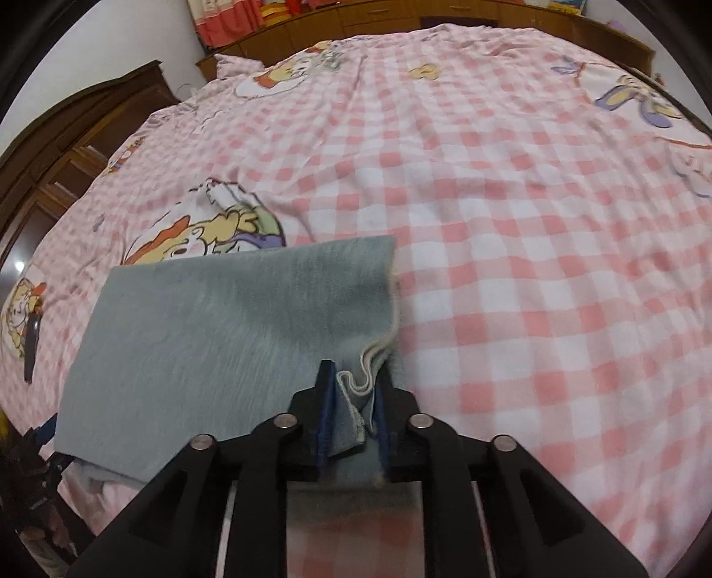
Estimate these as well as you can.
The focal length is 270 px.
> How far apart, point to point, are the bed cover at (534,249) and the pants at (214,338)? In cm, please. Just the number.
20.2
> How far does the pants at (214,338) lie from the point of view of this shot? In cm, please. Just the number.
15.0
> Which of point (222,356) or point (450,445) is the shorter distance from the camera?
point (450,445)
